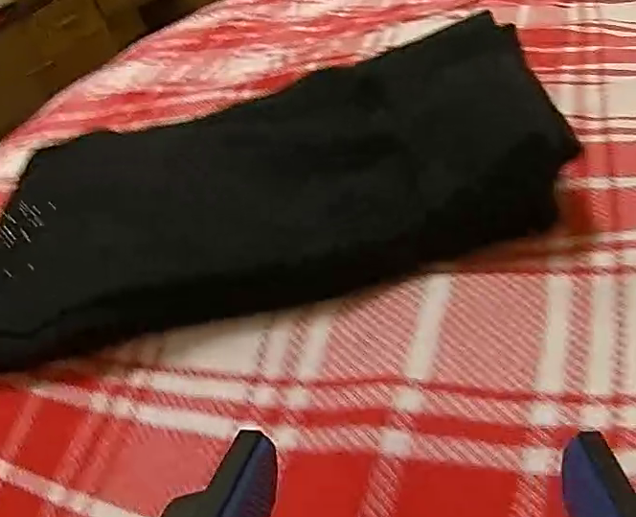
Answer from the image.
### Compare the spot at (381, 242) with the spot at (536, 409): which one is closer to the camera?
Comparing the spot at (381, 242) with the spot at (536, 409), the nearer to the camera is the spot at (536, 409).

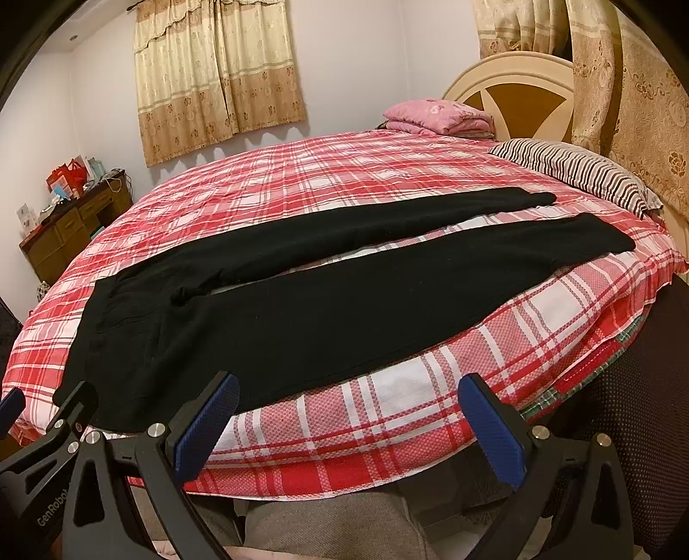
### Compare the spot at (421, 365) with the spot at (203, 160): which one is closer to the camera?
Comparing the spot at (421, 365) with the spot at (203, 160), the nearer to the camera is the spot at (421, 365).

